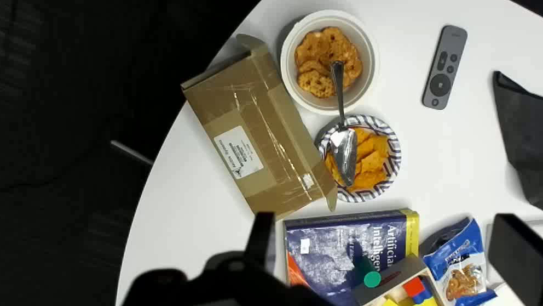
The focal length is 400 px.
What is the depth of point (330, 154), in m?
0.691
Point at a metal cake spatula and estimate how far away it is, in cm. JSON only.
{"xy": [344, 152], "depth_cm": 69.0}
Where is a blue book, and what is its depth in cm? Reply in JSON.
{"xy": [335, 250], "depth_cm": 71.5}
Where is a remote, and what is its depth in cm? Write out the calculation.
Position in the image: (445, 66)
Opposite edges: (432, 108), (456, 26)
Size in the image = sqrt((456 - 432)^2 + (108 - 26)^2) = 85 px
True size: about 14.0 cm
Distance from the camera = focal length * true size / size in the image = 400 * 14.0 / 85 = 65.9 cm
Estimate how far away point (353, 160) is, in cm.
69.7
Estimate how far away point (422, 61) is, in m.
0.686
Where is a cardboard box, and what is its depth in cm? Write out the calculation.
Position in the image: (259, 135)
Opposite edges: (219, 155), (300, 115)
Size in the image = sqrt((300 - 219)^2 + (155 - 115)^2) = 90 px
True size: about 14.4 cm
Distance from the camera = focal length * true size / size in the image = 400 * 14.4 / 90 = 64.0 cm
